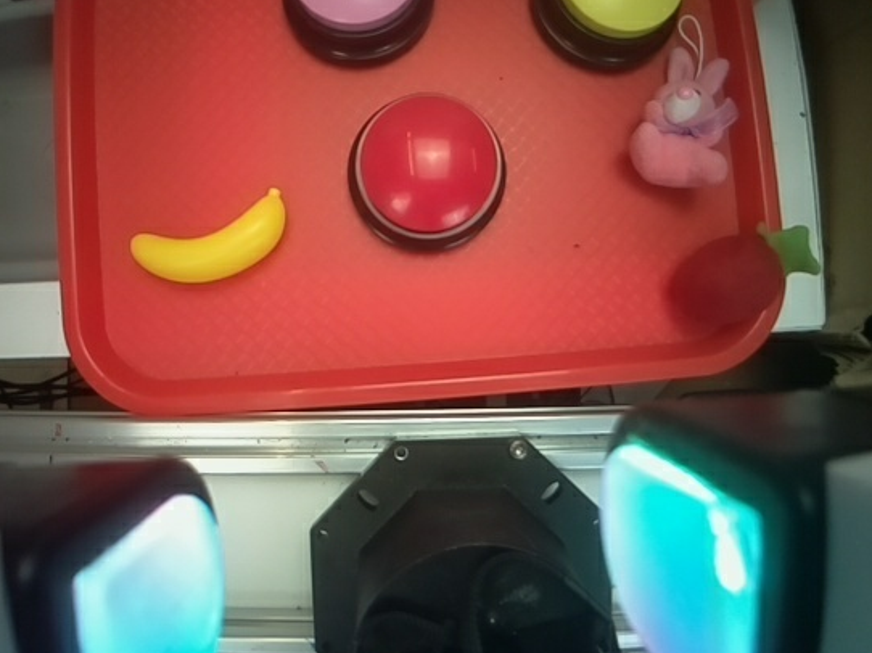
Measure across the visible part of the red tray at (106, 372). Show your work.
Real size ≈ 40.8 cm
Opposite edges: (57, 164), (769, 143)
Size in the image = √((769 − 57)² + (164 − 143)²) = 712 px
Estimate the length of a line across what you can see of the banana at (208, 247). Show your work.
Real size ≈ 8.2 cm
Opposite edges: (145, 269), (285, 221)
Size in the image = √((285 − 145)² + (269 − 221)²) = 148 px
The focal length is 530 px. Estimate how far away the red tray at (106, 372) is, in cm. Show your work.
Depth = focal length × real size ÷ size in the image = 530 × 40.8 ÷ 712 = 30.4 cm
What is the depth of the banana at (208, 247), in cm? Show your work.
Depth = focal length × real size ÷ size in the image = 530 × 8.2 ÷ 148 = 29.4 cm
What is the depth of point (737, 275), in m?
0.272
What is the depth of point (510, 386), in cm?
29.0
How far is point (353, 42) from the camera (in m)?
0.284
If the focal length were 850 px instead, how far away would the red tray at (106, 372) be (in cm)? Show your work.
Depth = focal length × real size ÷ size in the image = 850 × 40.8 ÷ 712 = 48.7 cm
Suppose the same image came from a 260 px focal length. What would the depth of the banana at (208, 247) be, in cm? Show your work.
Depth = focal length × real size ÷ size in the image = 260 × 8.2 ÷ 148 = 14.4 cm
